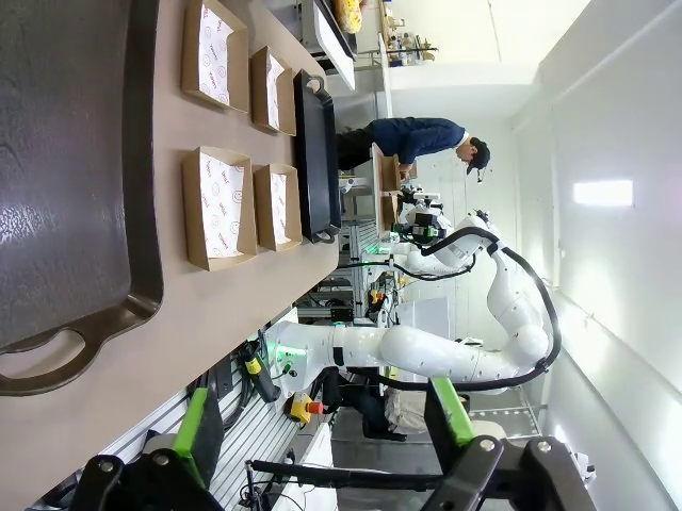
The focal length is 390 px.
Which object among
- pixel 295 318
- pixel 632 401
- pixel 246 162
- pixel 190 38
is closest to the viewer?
pixel 190 38

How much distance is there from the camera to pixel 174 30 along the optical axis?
385 millimetres

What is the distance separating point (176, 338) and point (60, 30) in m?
0.335

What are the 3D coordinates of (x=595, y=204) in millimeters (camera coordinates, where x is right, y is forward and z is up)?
(1935, 2394, 431)

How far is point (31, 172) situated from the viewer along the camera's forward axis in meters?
0.217

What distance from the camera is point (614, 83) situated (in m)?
1.838

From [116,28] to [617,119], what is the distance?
2.706 meters

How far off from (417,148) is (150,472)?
2294 millimetres

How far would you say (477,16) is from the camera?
3.538 m

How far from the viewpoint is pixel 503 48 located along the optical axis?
351.4 cm

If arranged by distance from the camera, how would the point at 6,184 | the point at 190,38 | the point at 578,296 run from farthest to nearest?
the point at 578,296 → the point at 190,38 → the point at 6,184

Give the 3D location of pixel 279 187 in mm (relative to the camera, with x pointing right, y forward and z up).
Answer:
(-98, 682, 135)

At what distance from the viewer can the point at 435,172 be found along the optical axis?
14.228ft

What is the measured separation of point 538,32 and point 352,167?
3014 millimetres

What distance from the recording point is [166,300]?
391 millimetres

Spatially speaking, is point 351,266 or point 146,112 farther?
point 351,266

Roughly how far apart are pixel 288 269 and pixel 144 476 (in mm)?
678

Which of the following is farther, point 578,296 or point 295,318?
point 578,296

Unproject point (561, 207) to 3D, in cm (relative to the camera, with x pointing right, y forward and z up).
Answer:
(203.0, 303.0, 50.1)

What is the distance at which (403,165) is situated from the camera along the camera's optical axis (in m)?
2.276

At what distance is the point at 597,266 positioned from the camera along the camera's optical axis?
2.397m

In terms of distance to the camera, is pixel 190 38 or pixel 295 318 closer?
pixel 190 38

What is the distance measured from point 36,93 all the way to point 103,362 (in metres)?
0.233
